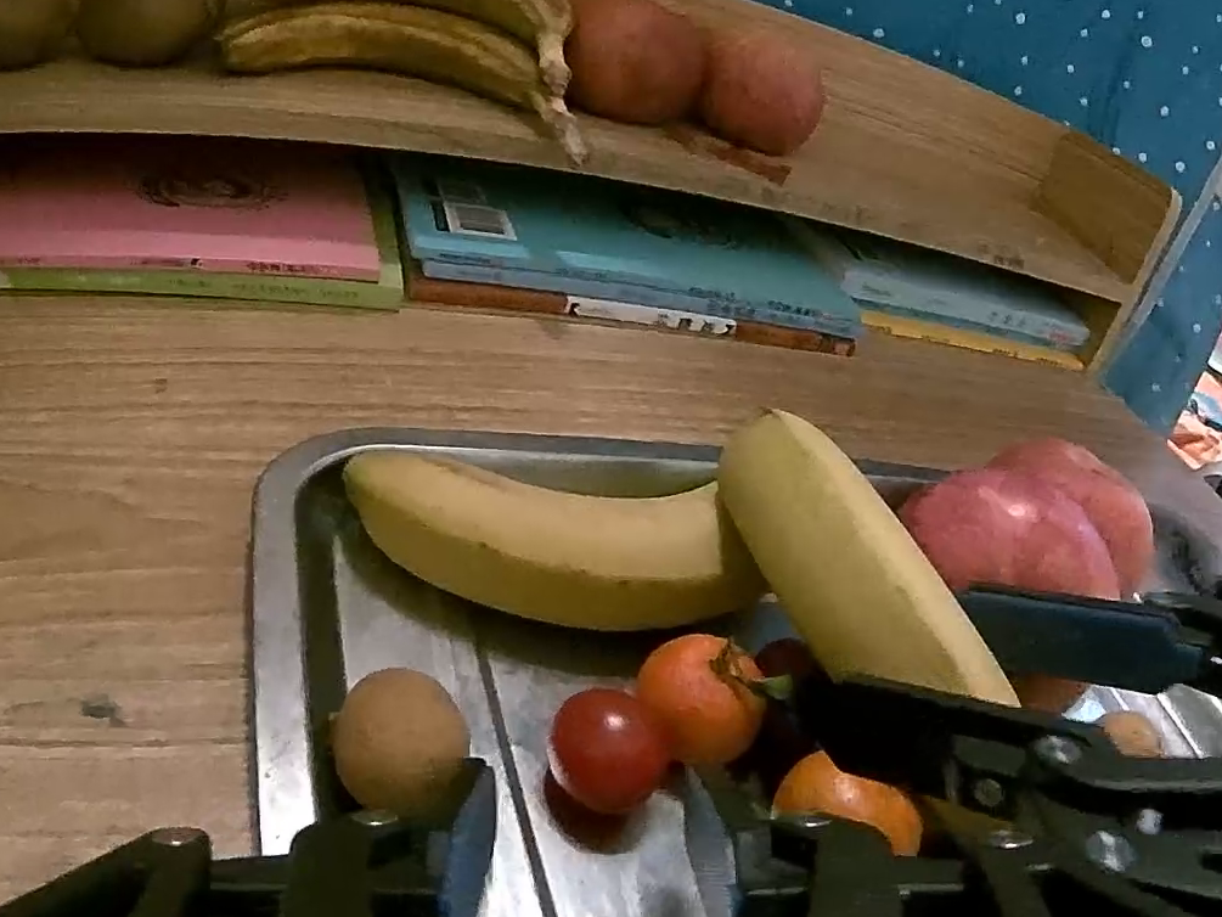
[request] Tell me if the small red tomato at (611, 748) would slide into a 4.8 cm opening without touching the sides.
a. Yes b. No
[reply] a. Yes
[request] Can you tell how far the orange fruit at (812, 787) is from the camera?
a. 17.8 cm b. 29.8 cm
[reply] a. 17.8 cm
[request] what is distance of the small red tomato at (611, 748) to the camera
a. 17.8 cm b. 8.5 cm
[reply] a. 17.8 cm
